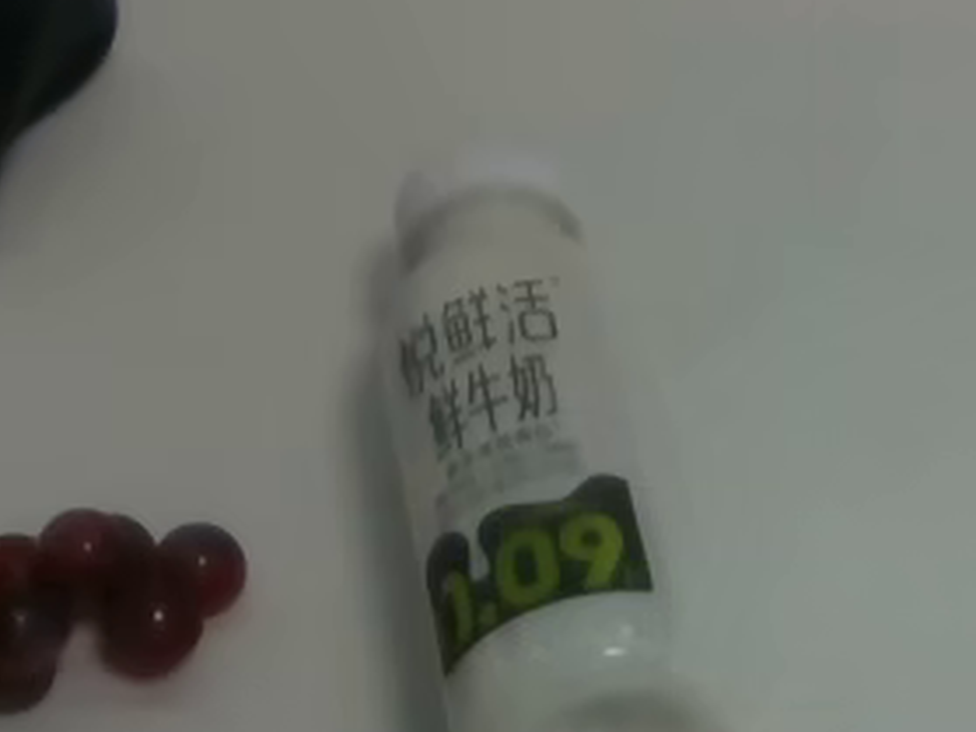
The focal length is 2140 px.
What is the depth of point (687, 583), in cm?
44.4
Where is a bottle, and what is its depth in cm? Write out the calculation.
Location: (578, 719)
Endpoints: (411, 521), (630, 460)
Size in pixels = √((630 − 411)² + (521 − 460)²) = 227 px
True size ≈ 4.4 cm
Distance = focal length × true size ÷ size in pixels = 2140 × 4.4 ÷ 227 = 41.5 cm
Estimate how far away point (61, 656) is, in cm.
41.2
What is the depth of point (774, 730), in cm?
42.4
